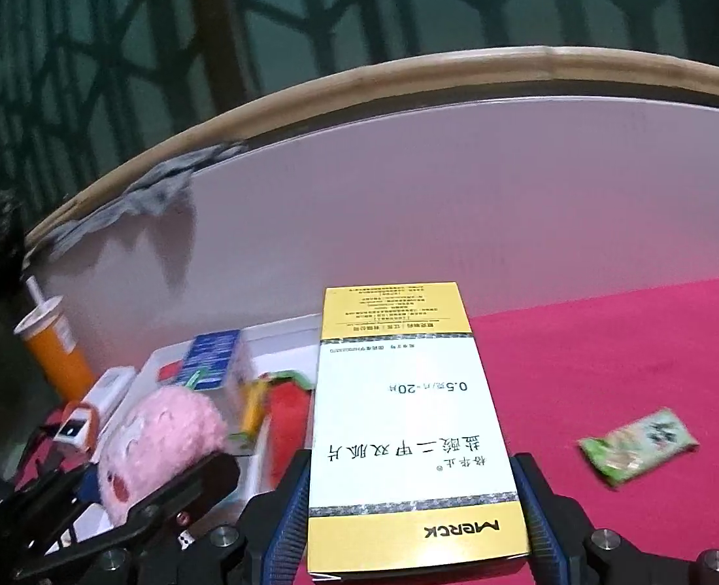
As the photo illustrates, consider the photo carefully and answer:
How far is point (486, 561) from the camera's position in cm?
7.3

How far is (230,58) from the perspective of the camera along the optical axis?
45.6 cm

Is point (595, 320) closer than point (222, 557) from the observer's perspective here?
No

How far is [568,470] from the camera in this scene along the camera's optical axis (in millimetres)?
245

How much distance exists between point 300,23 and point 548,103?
421 millimetres

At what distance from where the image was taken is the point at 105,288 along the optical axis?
1.637 feet

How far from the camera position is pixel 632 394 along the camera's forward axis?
11.27 inches

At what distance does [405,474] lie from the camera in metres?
0.093

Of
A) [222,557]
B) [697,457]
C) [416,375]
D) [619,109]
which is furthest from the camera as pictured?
[619,109]

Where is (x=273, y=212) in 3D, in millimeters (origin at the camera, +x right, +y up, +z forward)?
(-96, 90, 438)

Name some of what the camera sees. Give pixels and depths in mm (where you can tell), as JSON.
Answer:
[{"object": "white box", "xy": [280, 337], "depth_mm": 490}, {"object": "green snack packet", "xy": [639, 445], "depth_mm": 227}, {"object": "plush", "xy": [162, 445], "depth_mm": 130}, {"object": "yellow-and-white medicine carton", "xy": [407, 426], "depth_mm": 105}, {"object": "orange cup", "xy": [54, 347]}]

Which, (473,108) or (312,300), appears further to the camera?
(312,300)

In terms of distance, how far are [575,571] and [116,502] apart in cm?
15.7

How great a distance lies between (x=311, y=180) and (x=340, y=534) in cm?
38.4

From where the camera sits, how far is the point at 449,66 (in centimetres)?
37.9

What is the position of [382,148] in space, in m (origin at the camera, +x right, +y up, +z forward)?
(0.020, 0.149, 0.398)

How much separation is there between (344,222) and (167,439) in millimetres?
335

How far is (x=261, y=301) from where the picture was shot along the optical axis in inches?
19.12
